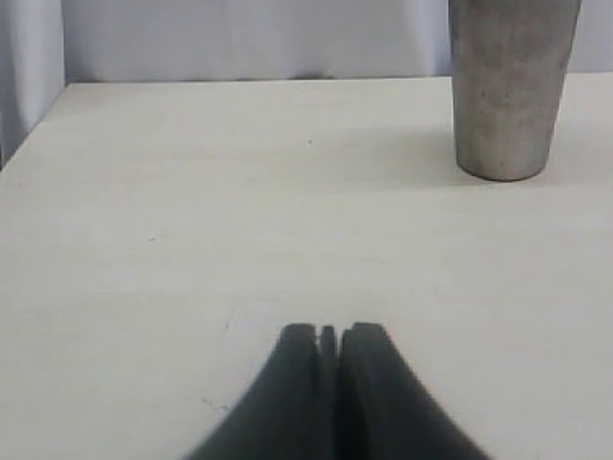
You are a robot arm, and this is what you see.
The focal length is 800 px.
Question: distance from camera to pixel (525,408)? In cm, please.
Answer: ~35.7 cm.

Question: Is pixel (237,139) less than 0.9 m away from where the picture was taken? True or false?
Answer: True.

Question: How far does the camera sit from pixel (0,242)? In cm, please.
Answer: ~49.9 cm.

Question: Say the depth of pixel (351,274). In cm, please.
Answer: ~44.7 cm.

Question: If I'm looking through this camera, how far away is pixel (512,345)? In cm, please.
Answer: ~39.1 cm.

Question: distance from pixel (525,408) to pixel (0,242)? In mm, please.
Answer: ~325 mm.

